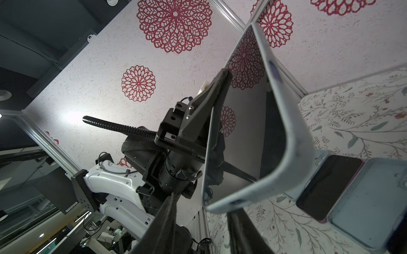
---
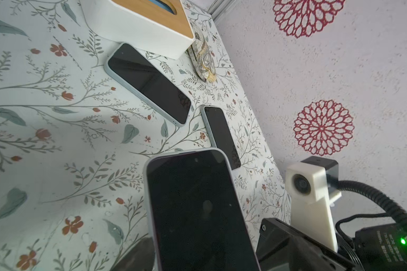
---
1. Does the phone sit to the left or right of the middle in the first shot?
Right.
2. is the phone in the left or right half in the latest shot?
Left.
